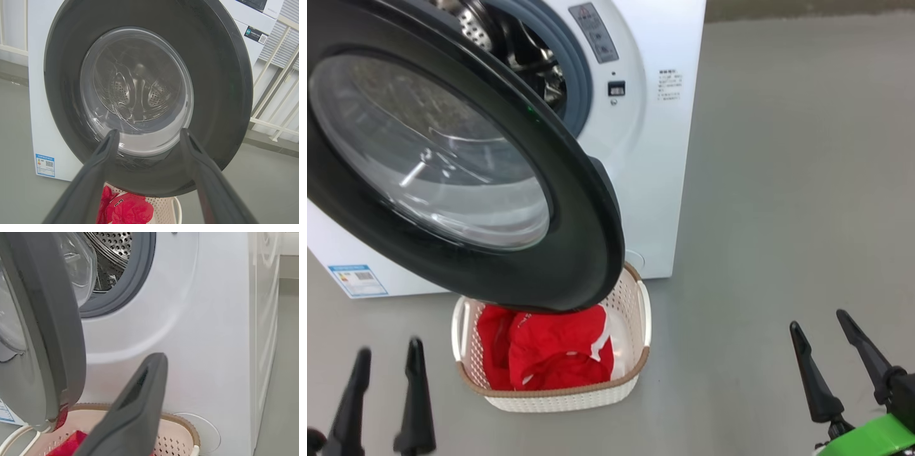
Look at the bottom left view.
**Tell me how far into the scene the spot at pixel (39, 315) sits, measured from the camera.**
27.4 cm or so.

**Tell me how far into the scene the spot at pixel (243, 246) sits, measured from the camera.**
39.9 cm or so.

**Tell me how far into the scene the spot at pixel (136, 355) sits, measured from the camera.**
56.7 cm or so.

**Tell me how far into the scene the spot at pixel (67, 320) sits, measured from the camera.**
28.8 cm or so.

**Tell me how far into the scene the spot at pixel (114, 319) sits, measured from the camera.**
57.1 cm or so.

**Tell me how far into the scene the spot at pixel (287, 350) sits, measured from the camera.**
93.3 cm or so.

